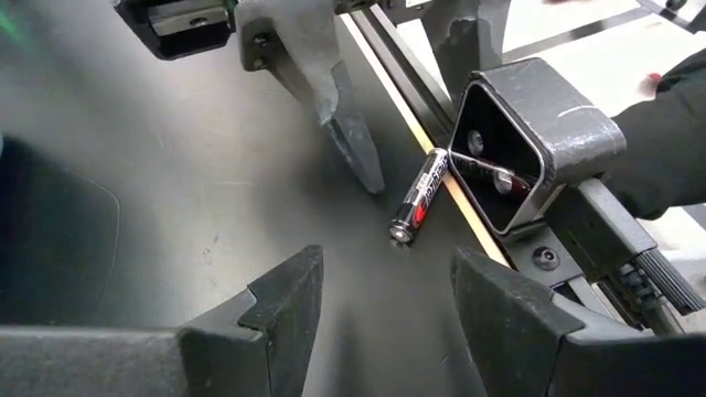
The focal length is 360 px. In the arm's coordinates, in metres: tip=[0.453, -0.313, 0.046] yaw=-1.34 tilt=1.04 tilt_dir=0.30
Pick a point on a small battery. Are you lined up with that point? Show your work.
Small battery: at (408, 220)
Going straight down, the gripper lands at: (392, 309)
Offset right in the image: about 0.009 m
Offset up in the image: about 0.028 m
Image right, in the arm's axes = (cos(yaw), sin(yaw)) = (cos(-1.34), sin(-1.34)) = (0.229, -0.973)
Image up, in the arm's axes = (-sin(yaw), cos(yaw)) = (0.973, 0.229)
Move = offset right * image right + offset up * image up = 0.009 * (0.229, -0.973) + 0.028 * (0.973, 0.229) = (0.029, -0.002) m
Goal = tip + move = (0.453, -0.313) + (0.029, -0.002) = (0.482, -0.315) m
Length of the move = sqrt(0.029^2 + (-0.002)^2) = 0.029 m
Lined up (within 0.02 m)? 0.029 >= 0.02, so no
